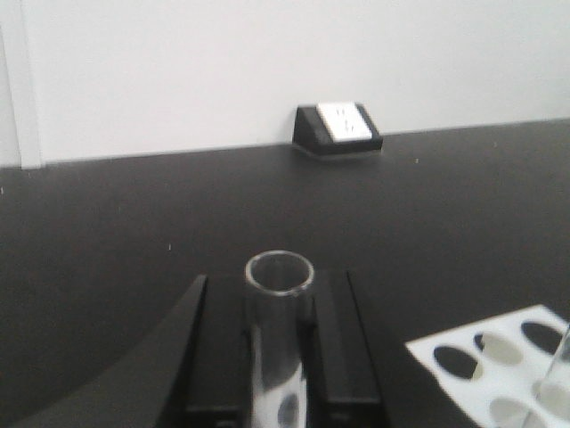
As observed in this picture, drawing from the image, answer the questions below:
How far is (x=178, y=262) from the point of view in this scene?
433mm

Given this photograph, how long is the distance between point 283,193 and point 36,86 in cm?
35.4

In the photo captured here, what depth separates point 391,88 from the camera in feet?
2.91

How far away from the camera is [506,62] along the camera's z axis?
1033mm

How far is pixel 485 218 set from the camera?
0.59 metres

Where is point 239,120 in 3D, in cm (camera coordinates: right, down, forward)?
(-6.1, -12.7, 74.8)

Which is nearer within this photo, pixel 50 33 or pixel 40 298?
pixel 40 298

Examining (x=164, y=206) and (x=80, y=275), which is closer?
(x=80, y=275)

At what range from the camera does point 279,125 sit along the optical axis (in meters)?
0.79

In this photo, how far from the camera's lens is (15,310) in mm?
351

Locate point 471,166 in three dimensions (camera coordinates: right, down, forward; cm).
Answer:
(34.8, -5.1, 78.4)

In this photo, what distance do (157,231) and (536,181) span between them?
63.0 cm

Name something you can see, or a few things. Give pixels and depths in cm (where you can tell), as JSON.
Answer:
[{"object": "wall socket", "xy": [343, 125], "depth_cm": 78.8}, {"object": "clear test tube", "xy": [278, 358]}]

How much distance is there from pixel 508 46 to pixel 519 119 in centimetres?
23.0

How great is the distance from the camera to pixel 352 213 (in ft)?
1.87

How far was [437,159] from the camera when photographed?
80.4 centimetres

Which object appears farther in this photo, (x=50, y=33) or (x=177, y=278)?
(x=50, y=33)

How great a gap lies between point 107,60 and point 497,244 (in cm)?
55.8
